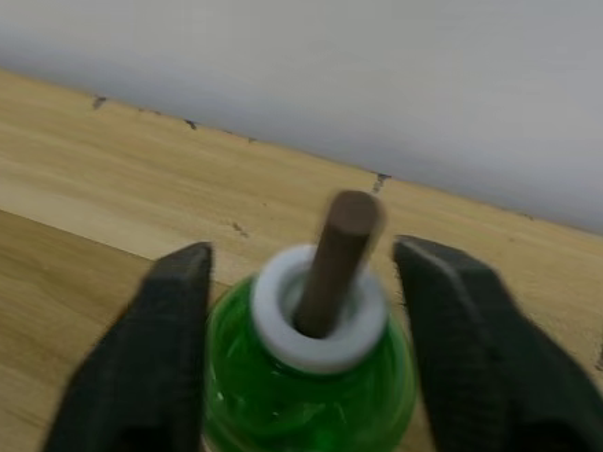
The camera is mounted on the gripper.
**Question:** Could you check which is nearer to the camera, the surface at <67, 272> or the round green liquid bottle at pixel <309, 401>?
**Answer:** round green liquid bottle at pixel <309, 401>

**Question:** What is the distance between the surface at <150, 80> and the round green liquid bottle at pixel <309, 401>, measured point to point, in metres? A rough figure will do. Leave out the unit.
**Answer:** 0.13

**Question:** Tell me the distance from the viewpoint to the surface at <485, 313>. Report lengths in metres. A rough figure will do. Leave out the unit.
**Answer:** 0.07

